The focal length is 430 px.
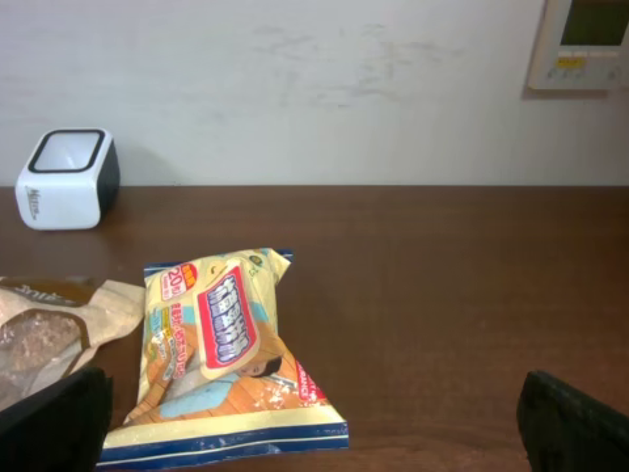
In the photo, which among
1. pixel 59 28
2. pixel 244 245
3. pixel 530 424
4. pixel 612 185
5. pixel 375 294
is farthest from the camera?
pixel 612 185

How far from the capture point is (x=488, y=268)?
1.491 ft

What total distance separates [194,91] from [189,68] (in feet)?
0.094

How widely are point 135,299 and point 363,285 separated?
0.214 m

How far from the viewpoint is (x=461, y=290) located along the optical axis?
1.376 feet

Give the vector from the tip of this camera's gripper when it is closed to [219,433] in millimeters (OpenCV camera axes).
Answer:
(-50, 71, 132)

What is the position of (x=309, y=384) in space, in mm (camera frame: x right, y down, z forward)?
(-3, 85, 242)

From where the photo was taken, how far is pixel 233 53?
1.803 feet

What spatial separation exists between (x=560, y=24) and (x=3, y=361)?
0.701 meters

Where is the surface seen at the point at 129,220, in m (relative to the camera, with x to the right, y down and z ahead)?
(-0.231, -0.019, 0.528)

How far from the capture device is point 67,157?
20.04 inches

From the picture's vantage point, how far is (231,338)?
0.961 ft

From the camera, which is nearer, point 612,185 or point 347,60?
point 347,60

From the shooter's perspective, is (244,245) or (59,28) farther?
(59,28)

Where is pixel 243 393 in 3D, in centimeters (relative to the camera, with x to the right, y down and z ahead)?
(-4.0, 8.8, 23.8)

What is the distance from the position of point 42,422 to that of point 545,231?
0.570 meters

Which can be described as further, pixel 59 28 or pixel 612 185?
pixel 612 185

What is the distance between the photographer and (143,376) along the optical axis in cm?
29.5

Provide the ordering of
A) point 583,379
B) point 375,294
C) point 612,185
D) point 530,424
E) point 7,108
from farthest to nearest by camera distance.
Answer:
point 612,185 > point 7,108 > point 375,294 > point 583,379 > point 530,424

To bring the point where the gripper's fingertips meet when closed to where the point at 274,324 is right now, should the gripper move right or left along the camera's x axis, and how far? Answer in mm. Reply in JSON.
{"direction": "left", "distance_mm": 27}

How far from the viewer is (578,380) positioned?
320 mm

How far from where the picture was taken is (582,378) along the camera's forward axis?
0.323 m

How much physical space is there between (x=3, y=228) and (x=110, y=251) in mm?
155

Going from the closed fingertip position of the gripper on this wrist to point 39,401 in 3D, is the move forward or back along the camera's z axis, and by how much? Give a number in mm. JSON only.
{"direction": "back", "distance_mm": 22}

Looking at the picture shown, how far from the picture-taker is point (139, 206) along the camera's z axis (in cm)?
56.6

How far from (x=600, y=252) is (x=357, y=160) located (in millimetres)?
332

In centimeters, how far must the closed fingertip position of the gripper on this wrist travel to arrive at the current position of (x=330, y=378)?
23.4
